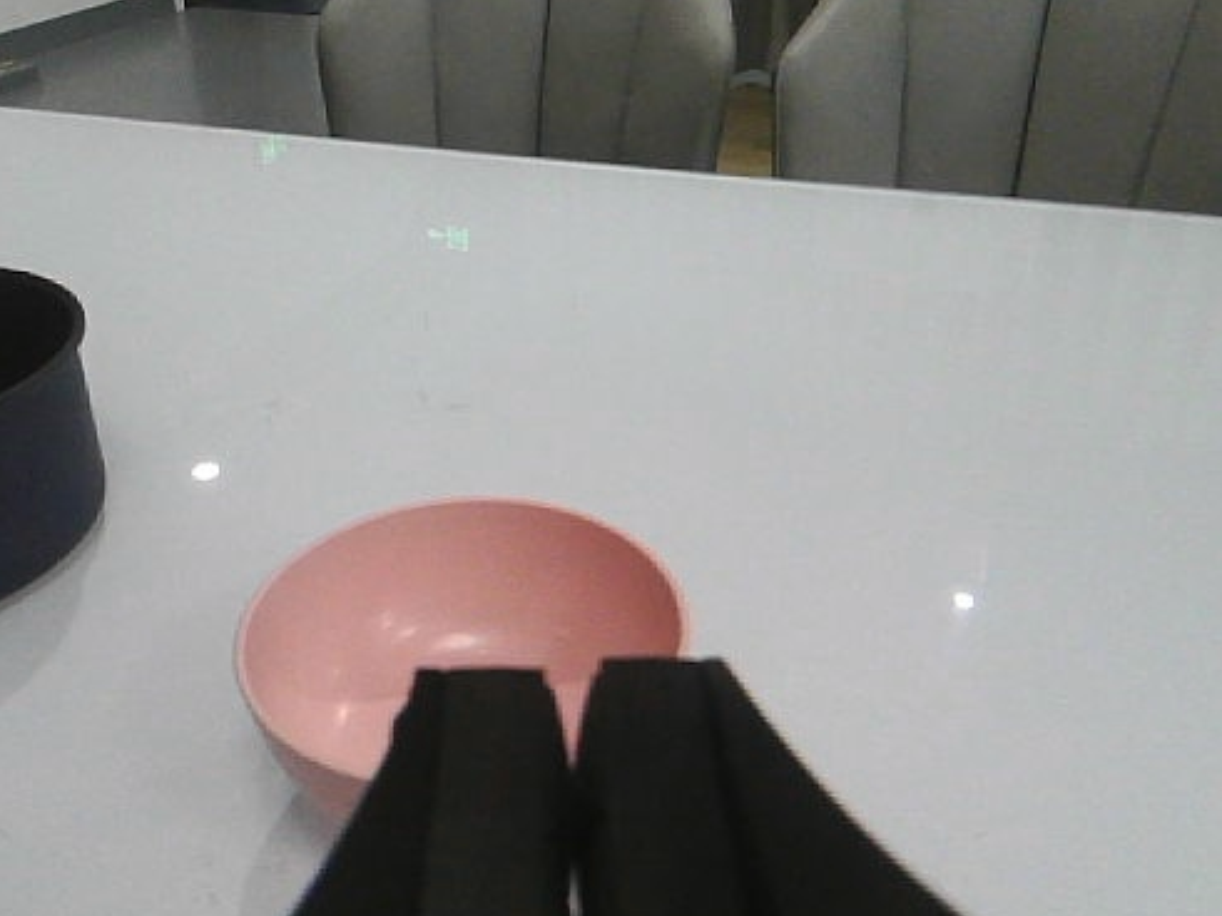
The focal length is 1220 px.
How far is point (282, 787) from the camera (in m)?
0.389
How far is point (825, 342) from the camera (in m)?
0.668
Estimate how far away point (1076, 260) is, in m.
0.760
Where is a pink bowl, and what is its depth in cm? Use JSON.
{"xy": [454, 586], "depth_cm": 42.7}
